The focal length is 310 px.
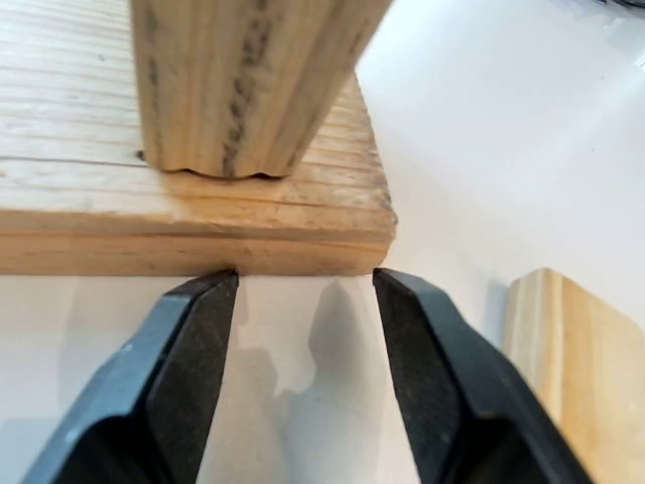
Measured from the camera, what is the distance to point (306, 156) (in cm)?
10.0

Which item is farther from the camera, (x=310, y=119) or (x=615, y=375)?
(x=615, y=375)

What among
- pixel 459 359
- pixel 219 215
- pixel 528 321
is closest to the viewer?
pixel 459 359

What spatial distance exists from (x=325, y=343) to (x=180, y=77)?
0.08m

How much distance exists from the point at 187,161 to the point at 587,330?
0.14 m

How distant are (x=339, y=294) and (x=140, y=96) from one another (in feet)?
0.26

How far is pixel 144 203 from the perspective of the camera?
7.7 centimetres

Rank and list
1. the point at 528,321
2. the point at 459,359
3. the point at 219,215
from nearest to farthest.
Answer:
the point at 459,359
the point at 219,215
the point at 528,321

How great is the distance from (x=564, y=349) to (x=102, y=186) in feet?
0.47

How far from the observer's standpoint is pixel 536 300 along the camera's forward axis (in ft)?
0.36

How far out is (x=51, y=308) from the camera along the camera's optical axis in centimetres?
8.6

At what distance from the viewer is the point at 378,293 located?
0.10 m

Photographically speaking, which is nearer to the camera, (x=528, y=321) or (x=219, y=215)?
(x=219, y=215)

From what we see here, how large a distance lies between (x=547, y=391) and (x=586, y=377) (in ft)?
0.06

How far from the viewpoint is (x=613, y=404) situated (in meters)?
0.10

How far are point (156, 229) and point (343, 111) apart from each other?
0.08m

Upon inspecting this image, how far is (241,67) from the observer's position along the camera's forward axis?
0.06m

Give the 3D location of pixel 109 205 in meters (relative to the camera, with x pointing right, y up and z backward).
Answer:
(-0.050, 0.013, -0.074)

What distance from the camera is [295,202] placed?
0.09 meters

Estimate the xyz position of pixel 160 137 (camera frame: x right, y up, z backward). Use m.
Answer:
(-0.039, 0.030, -0.076)

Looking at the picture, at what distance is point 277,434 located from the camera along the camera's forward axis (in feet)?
0.28

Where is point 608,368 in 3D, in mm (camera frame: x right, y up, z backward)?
(97, -37, -101)
